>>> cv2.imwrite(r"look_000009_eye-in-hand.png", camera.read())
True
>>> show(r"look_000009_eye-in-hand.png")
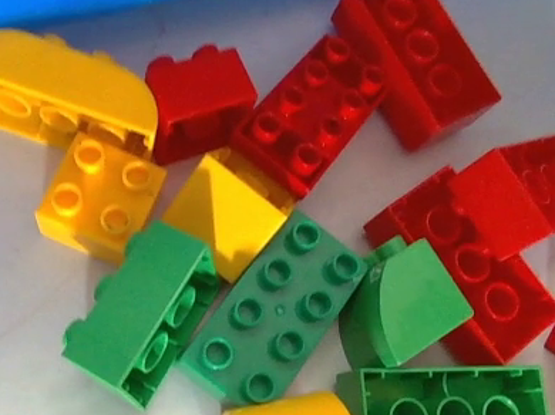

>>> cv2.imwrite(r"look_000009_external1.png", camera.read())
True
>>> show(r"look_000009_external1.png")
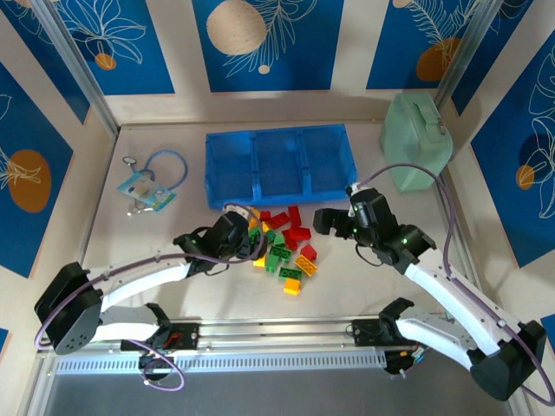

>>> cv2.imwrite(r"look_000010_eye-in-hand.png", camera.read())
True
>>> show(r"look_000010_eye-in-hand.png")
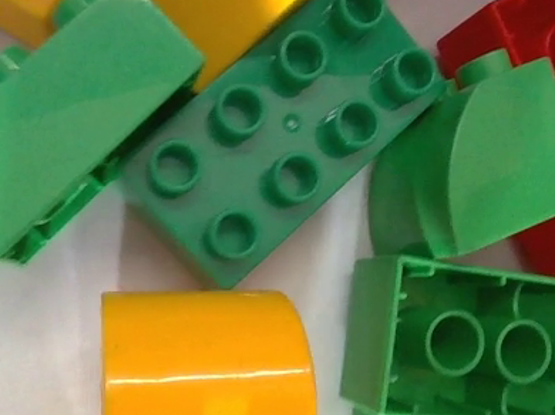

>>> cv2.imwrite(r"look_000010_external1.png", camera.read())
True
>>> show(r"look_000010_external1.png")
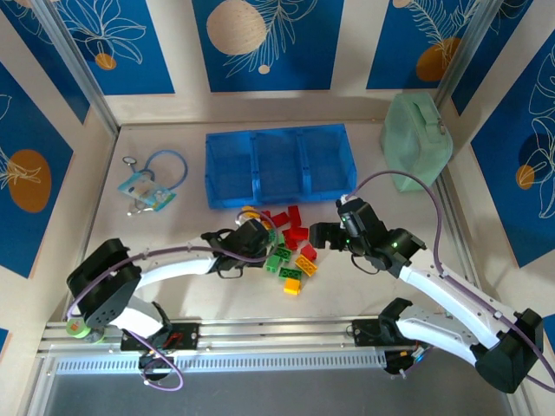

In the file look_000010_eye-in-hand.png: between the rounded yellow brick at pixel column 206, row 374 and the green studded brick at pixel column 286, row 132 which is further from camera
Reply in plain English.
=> The farther one is the green studded brick.
